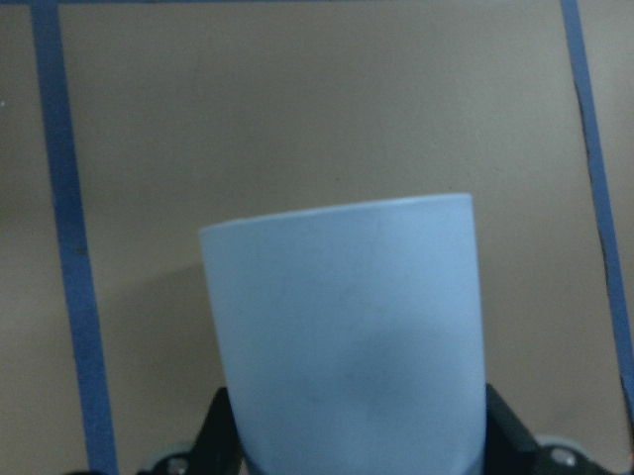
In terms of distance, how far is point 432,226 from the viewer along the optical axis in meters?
0.12

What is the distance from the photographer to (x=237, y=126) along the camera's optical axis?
0.19 m

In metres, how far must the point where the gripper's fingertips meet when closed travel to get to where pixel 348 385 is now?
0.05

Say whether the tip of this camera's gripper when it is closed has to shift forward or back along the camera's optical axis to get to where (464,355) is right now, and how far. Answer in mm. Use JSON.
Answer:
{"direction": "forward", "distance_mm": 46}

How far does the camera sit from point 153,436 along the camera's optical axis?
0.590 ft

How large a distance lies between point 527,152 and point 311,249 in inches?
6.50

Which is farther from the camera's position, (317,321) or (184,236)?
(184,236)

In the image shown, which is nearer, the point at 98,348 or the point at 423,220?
the point at 423,220

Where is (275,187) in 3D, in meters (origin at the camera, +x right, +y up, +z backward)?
(-0.018, 0.022, -0.197)

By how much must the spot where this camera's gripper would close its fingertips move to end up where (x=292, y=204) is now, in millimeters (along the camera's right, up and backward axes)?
(-23, 73, -38)

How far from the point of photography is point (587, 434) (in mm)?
227

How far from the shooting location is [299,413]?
0.12 m

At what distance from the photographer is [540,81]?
0.762 ft

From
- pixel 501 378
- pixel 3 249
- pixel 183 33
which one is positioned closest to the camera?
pixel 3 249

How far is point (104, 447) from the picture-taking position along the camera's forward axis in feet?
0.58

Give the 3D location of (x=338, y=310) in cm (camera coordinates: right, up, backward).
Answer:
(0.5, -1.7, -11.2)

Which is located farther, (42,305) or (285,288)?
(42,305)

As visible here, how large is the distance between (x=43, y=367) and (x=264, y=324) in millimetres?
112

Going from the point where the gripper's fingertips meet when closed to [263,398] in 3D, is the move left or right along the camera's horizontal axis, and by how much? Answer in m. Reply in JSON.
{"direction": "left", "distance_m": 0.026}

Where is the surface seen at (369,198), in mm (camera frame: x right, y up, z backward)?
(23, 18, -207)

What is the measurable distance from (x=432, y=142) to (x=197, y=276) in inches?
4.83

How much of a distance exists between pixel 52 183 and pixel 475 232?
0.18 m

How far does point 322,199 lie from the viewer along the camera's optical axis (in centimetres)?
20.1

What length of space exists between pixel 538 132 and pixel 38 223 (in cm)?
22.9

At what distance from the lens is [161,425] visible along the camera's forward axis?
18.1 cm

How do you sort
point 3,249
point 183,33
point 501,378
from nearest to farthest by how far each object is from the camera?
point 3,249
point 183,33
point 501,378
